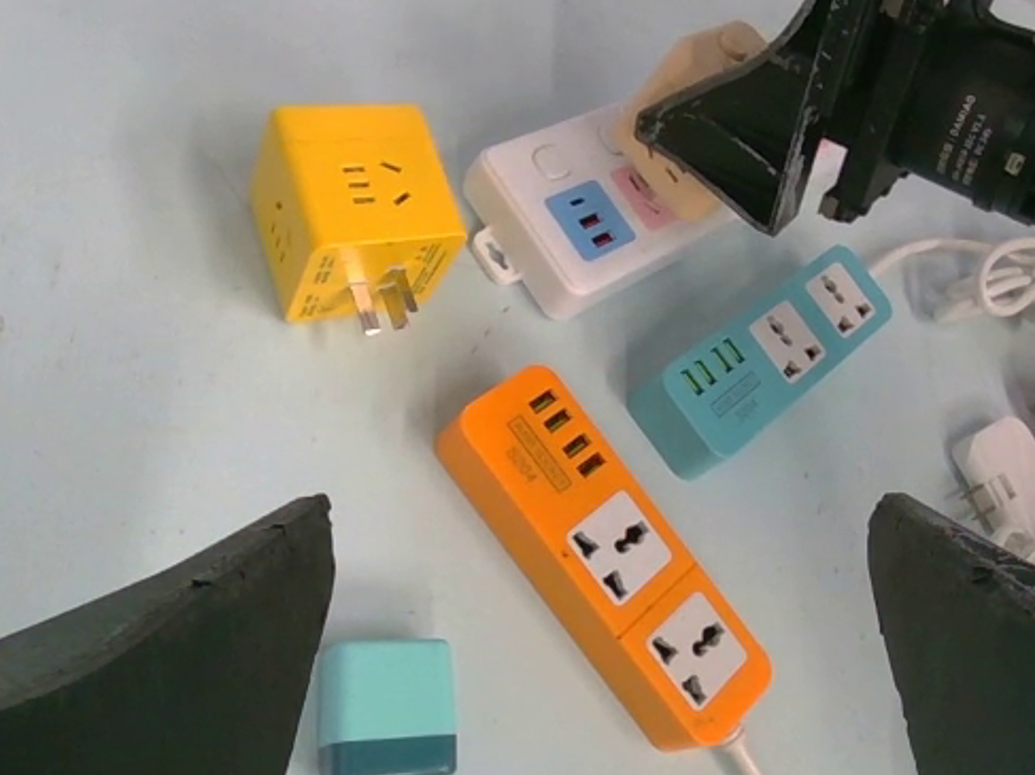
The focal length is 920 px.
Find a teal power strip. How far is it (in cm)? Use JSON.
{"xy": [757, 357], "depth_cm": 42.1}
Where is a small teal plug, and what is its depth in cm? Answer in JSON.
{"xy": [385, 710], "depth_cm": 29.2}
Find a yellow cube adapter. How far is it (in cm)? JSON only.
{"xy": [349, 215], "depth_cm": 31.6}
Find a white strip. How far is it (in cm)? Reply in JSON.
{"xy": [551, 215], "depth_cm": 39.6}
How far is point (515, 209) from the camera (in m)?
0.391
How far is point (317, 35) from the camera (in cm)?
41.2
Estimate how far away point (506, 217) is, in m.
0.395
